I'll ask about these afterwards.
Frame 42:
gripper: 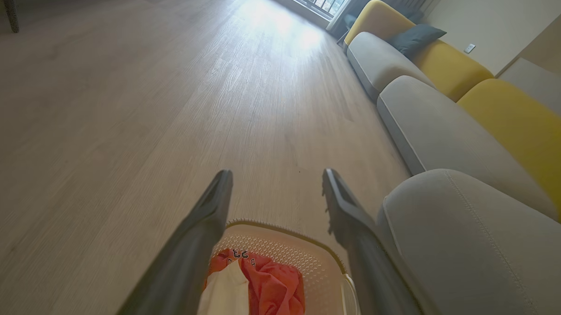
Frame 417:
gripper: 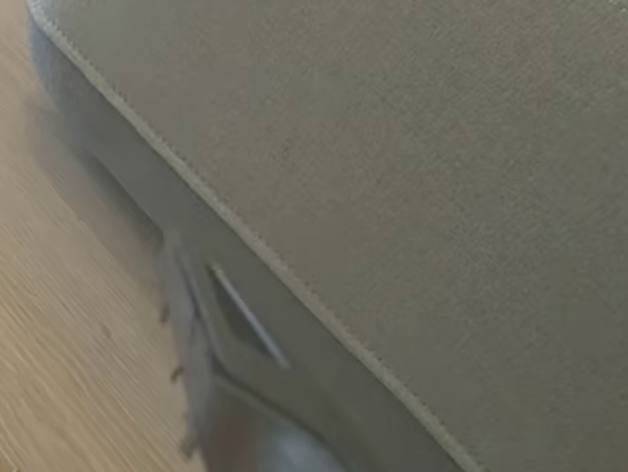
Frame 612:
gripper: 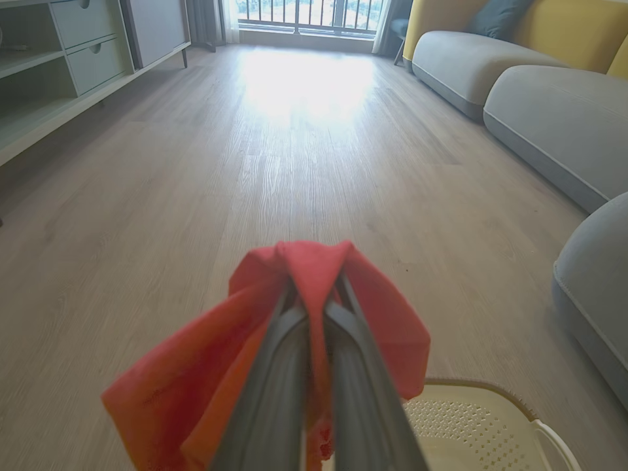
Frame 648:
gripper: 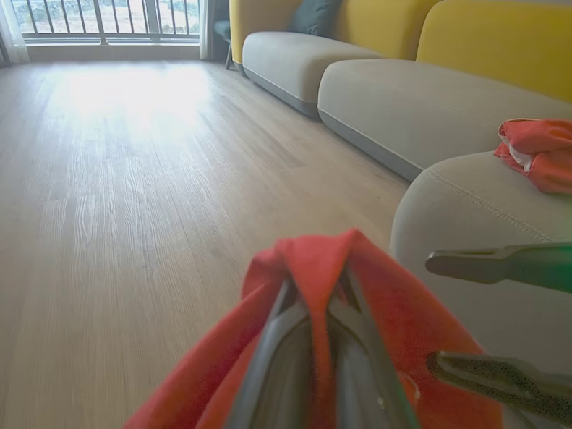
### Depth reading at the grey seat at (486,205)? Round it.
around 54 cm

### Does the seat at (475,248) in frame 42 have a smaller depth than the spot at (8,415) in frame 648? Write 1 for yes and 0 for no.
1

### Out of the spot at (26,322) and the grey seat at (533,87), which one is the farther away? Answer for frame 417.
the spot at (26,322)

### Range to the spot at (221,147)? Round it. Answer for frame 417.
around 49 cm

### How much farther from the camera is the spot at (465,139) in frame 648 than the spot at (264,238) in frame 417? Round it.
51 cm

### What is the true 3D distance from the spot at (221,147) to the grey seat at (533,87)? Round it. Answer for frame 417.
around 17 cm

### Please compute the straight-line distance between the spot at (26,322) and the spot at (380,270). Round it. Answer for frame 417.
around 23 cm

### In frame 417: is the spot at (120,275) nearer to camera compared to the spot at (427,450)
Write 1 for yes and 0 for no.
0

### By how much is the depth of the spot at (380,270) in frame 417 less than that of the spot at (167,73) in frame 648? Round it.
241 cm

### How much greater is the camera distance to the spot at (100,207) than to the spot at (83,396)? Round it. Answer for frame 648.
around 53 cm

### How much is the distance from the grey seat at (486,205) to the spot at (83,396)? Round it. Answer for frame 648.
around 76 cm

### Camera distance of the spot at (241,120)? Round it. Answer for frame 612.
around 156 cm

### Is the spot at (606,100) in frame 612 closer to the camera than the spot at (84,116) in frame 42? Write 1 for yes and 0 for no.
0

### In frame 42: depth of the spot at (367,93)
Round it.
around 194 cm

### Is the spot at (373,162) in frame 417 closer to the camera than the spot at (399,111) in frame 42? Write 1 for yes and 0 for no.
1

